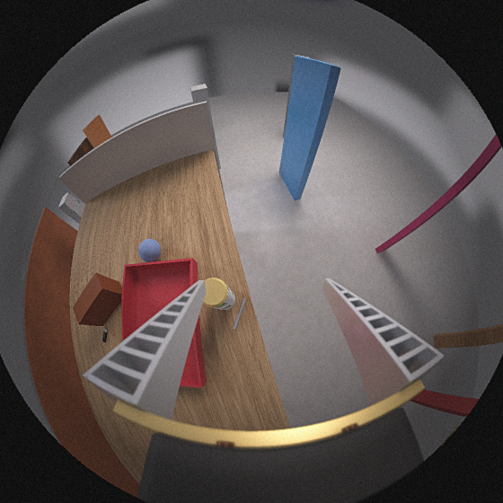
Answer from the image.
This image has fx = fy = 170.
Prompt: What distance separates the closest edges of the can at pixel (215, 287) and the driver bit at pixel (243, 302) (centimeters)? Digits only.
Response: 1.6

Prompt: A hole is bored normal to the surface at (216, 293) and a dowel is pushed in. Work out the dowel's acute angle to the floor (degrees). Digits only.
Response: 90

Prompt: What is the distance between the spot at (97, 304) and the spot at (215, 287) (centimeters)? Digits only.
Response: 36.5

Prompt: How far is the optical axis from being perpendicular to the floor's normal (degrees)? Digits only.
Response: 68

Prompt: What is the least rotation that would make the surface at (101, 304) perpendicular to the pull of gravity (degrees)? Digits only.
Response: 90

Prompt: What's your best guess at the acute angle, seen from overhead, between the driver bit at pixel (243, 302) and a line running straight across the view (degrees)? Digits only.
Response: 72

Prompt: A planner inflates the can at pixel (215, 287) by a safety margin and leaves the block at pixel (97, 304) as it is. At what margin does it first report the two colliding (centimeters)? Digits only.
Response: 28.3

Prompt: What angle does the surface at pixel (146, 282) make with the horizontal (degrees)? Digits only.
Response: 0

